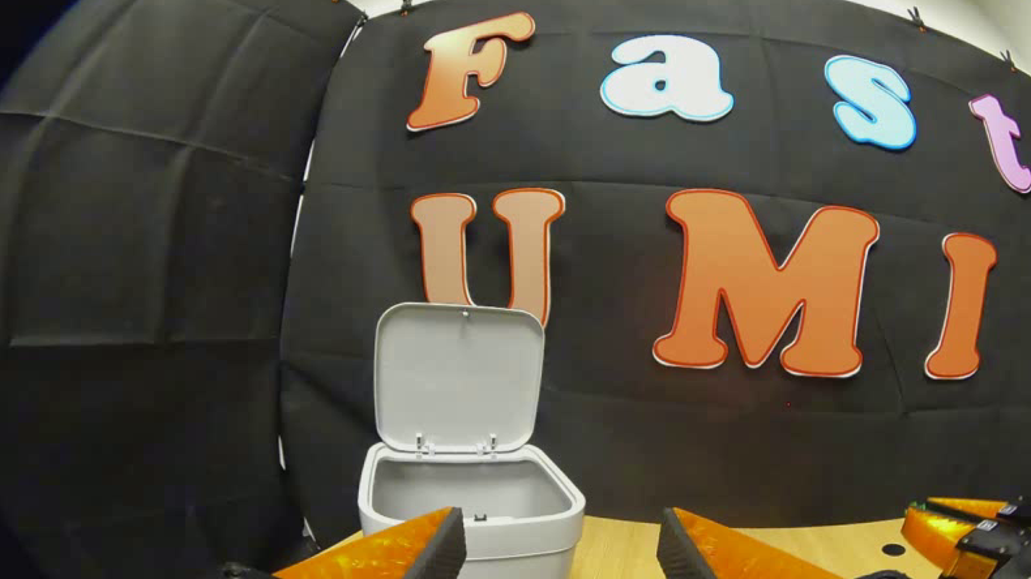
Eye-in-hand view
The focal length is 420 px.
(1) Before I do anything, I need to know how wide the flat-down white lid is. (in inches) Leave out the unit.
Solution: 8.4
